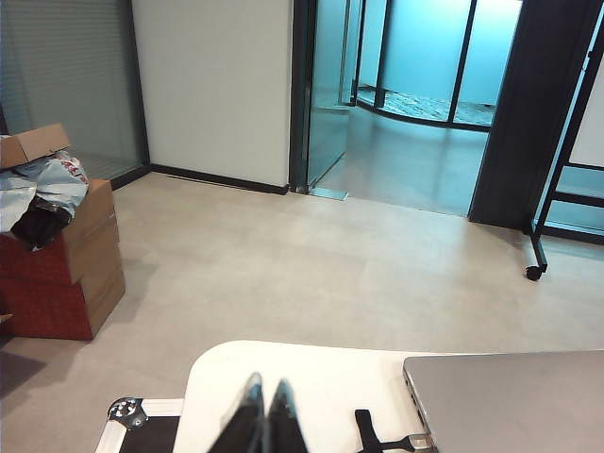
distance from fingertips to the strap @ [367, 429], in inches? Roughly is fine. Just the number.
12

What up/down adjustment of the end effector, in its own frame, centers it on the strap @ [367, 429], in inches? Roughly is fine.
down 10

